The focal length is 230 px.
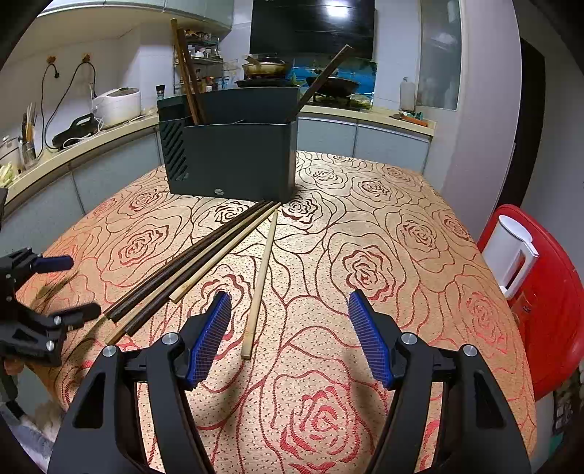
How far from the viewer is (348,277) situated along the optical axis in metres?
0.207

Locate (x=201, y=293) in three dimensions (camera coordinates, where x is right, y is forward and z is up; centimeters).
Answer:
(-7.7, 18.2, -4.8)

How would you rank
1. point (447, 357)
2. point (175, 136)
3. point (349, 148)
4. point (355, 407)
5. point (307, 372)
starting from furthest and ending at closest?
point (349, 148), point (175, 136), point (307, 372), point (355, 407), point (447, 357)

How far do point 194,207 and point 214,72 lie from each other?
1.646 m

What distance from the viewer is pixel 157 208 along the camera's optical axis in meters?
0.301

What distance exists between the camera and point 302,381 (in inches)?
4.99

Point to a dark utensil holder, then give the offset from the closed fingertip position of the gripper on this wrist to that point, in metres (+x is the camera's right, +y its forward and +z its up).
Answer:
[234,153], offset (-0.077, 0.153, 0.152)

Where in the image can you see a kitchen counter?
(73,150)

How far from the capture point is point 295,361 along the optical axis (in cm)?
13.9

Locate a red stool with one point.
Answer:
[548, 292]

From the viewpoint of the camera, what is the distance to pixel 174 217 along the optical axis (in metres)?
0.281

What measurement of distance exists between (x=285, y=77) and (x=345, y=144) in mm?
663

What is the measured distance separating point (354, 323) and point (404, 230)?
0.217 m

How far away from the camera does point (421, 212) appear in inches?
12.87

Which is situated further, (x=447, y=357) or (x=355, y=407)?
(x=355, y=407)

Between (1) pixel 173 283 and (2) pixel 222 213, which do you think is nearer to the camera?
(1) pixel 173 283

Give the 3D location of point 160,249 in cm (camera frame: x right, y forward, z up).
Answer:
(-14.8, 22.5, -1.2)

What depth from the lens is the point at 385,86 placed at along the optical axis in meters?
1.187

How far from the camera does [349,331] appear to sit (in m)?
0.160

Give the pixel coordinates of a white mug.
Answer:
(515,252)

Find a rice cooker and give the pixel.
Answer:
(117, 104)

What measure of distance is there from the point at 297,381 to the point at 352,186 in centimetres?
34.0
